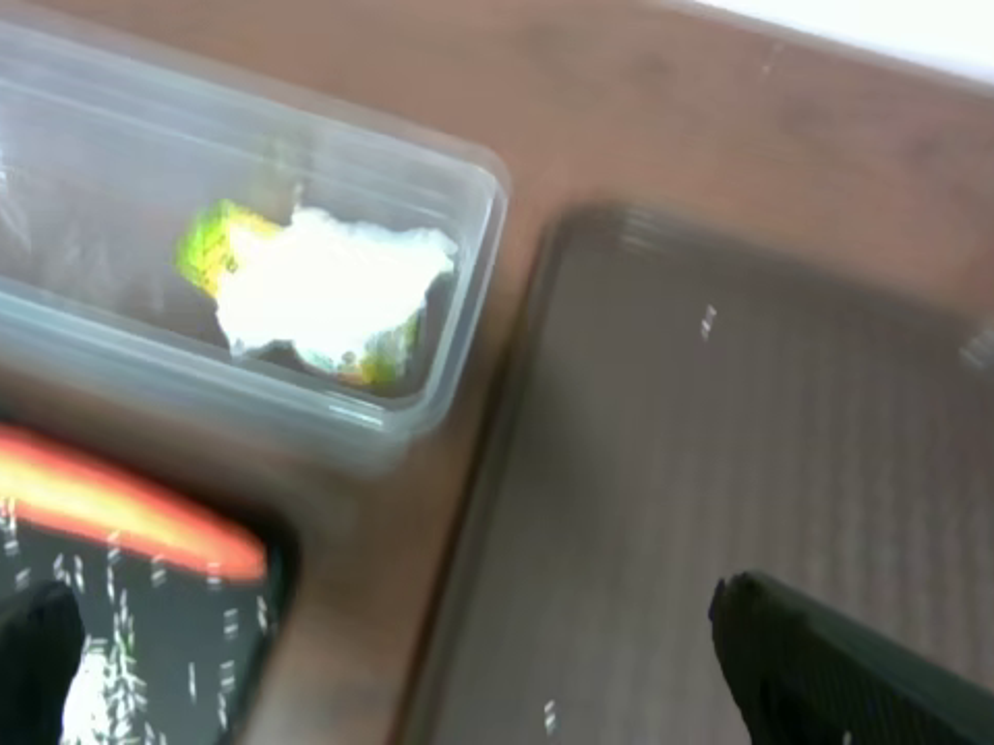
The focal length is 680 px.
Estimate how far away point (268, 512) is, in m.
0.318
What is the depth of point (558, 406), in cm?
35.5
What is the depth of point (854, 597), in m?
0.327
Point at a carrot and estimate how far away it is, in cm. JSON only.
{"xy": [25, 474], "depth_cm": 28.2}
